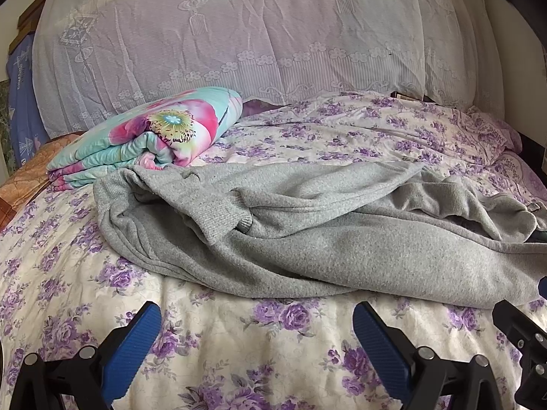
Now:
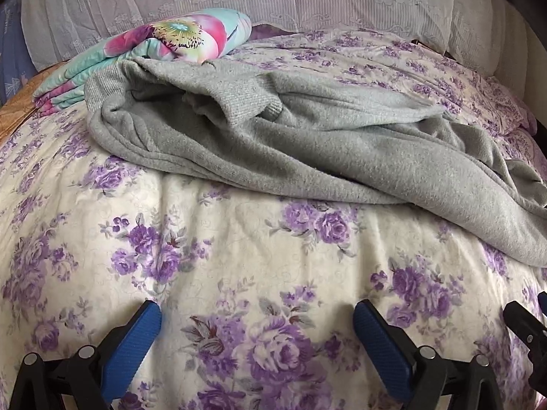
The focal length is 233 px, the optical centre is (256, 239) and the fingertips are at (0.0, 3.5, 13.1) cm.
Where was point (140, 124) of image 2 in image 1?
[142, 233]
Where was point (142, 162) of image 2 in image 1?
[146, 267]
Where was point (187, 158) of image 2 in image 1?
[180, 267]
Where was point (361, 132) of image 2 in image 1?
[327, 226]
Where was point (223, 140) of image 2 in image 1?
[208, 250]
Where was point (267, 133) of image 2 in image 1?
[241, 245]
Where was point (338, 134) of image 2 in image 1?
[301, 237]
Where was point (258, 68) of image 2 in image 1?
[245, 158]
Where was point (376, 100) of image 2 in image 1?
[346, 185]
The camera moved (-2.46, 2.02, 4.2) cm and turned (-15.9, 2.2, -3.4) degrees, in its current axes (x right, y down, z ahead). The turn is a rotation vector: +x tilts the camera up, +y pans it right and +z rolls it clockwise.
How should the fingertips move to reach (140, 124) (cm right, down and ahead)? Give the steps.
In image 1: (142, 233)
Lens distortion: too large to triangulate
Estimated depth: about 14.2 cm
Right of the camera: about -8.6 cm
Down from the camera: about -8.6 cm
Offset = (right, down, depth) - fingertips = (-8.6, -8.6, 14.2) - (0.0, 3.5, 13.1) = (-8.6, -12.1, 1.1) cm
Would the fingertips close on that exact spot? no
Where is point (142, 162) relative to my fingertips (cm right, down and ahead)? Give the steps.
In image 1: (146, 267)
Lens distortion: too large to triangulate
Estimated depth: about 14.4 cm
Right of the camera: about -8.0 cm
Down from the camera: about -5.4 cm
Offset = (right, down, depth) - fingertips = (-8.0, -5.4, 14.4) - (0.0, 3.5, 13.1) = (-8.0, -8.9, 1.3) cm
Would the fingertips close on that exact spot? no
